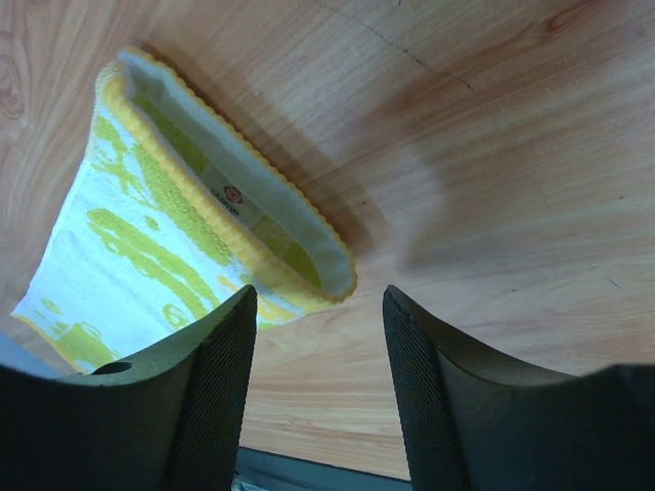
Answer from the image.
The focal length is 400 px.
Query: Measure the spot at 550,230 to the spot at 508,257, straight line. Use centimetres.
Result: 1.6 cm
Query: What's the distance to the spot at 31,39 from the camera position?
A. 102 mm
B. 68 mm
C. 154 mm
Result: C.
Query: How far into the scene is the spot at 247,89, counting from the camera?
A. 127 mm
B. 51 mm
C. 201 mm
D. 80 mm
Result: A.
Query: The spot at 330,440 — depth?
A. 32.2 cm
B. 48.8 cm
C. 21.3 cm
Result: A.
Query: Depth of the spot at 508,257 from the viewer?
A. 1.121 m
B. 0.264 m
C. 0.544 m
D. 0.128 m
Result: D.
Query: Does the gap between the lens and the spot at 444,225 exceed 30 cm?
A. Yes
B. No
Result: B.
